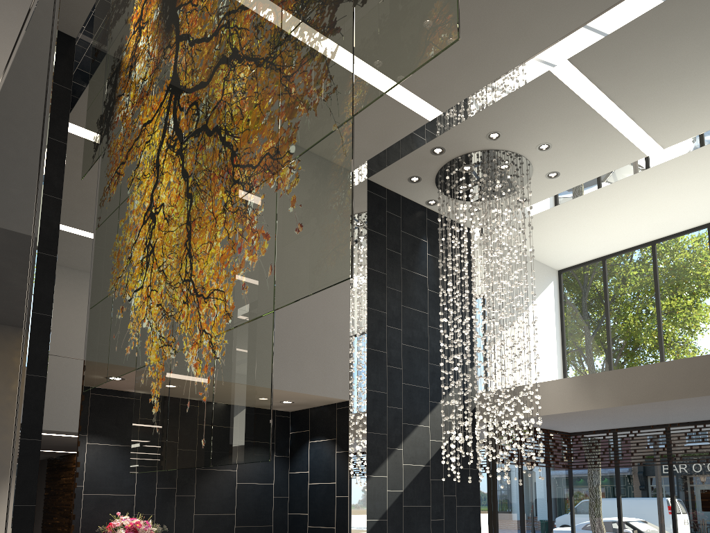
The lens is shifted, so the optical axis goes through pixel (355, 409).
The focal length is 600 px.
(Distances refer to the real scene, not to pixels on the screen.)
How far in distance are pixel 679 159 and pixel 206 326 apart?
25.0 feet

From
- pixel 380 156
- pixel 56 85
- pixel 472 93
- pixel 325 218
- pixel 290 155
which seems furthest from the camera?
pixel 380 156

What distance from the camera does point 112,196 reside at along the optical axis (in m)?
3.90

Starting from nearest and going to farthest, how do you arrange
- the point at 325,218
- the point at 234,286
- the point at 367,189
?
1. the point at 325,218
2. the point at 234,286
3. the point at 367,189

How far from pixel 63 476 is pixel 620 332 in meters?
9.05

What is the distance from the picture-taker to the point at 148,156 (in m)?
3.47

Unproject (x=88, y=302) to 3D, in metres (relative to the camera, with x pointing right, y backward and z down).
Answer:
(-2.53, -5.68, -1.03)

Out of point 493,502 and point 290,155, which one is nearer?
point 290,155

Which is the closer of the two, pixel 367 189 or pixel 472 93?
pixel 472 93

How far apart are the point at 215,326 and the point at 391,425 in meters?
5.56

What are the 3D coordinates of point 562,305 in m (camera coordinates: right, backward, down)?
(3.92, -11.30, -1.99)

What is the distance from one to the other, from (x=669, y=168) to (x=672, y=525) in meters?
5.30

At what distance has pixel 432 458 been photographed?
8.48m

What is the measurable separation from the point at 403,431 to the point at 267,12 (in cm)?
605

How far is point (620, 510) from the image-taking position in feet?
33.0

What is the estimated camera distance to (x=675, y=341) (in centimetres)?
971

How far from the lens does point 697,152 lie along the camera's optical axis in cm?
759

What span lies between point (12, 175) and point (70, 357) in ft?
15.0

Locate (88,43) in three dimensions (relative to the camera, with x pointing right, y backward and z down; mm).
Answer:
(-2607, -5846, -3584)

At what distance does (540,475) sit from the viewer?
1025 cm

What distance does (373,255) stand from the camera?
816cm

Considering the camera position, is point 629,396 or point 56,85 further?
point 629,396

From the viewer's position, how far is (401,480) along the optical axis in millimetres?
8029
